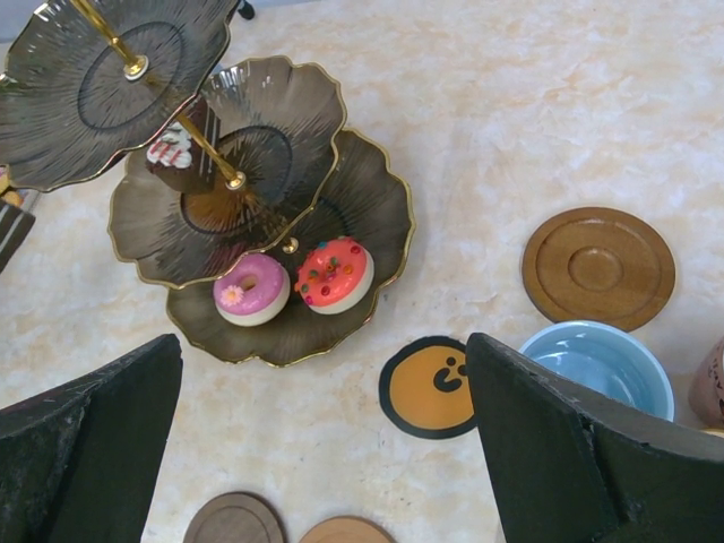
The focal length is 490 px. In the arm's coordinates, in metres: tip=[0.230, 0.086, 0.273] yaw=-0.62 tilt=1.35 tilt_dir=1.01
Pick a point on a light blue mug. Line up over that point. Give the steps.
Light blue mug: pixel (584, 350)
Spot straight below the gripper: (422, 452)
Error right in the image ≈ 0.121 m
Error up in the image ≈ 0.057 m
Image right, in the arm's axes = (cos(yaw), sin(yaw)) = (cos(-0.62), sin(-0.62)) = (0.814, -0.581)
Image up, in the arm's axes = (-sin(yaw), cos(yaw)) = (0.581, 0.814)
Move = error right * image right + error up * image up = 0.121 * (0.814, -0.581) + 0.057 * (0.581, 0.814) = (0.132, -0.024) m
Goal = tip + move = (0.230, 0.086) + (0.132, -0.024) = (0.362, 0.062) m
Length of the move = sqrt(0.132^2 + (-0.024)^2) = 0.134 m
Already lined up (within 0.02 m)? 0.134 >= 0.02, so no
